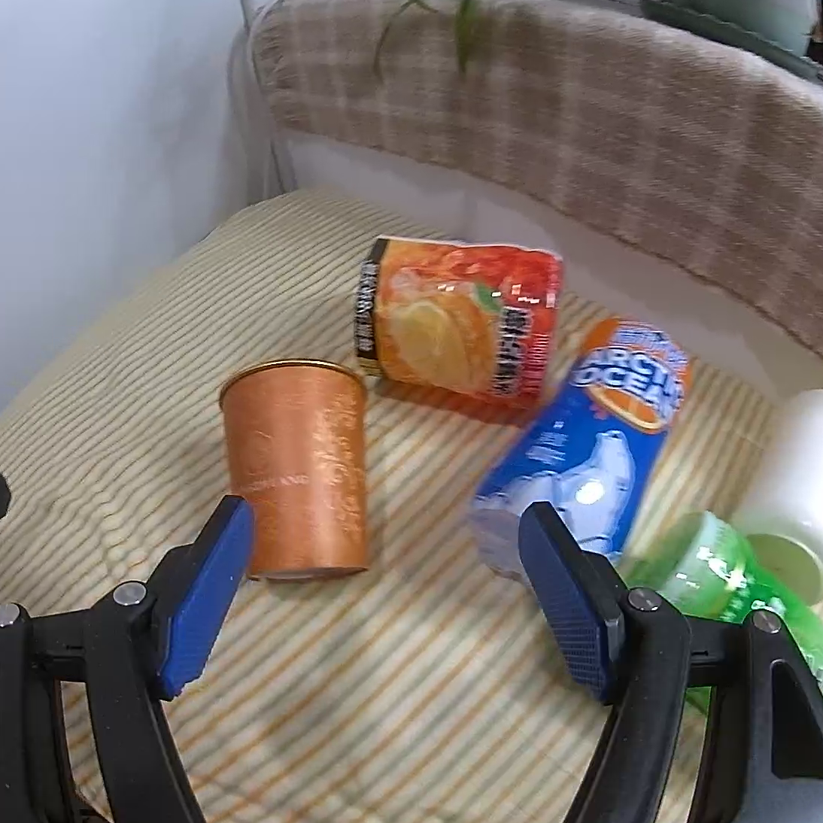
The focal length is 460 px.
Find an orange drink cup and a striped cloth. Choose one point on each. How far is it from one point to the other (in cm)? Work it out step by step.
Orange drink cup: pixel (458, 328), depth ~ 20.3 cm
Striped cloth: pixel (424, 678), depth ~ 16.4 cm
Offset in the image plane ~ 14.9 cm
Depth offset = 20.3 - 16.4 = 3.9 cm
Straight-line distance = sqrt(offset in the image plane**2 + depth offset**2) = sqrt(14.9**2 + 3.9**2) = 15.4 cm
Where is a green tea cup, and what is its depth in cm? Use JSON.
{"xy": [725, 572], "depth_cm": 11.8}
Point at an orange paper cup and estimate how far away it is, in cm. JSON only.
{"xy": [300, 467], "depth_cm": 17.2}
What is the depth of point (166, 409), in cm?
26.5
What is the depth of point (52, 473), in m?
0.24
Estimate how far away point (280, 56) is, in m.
0.33
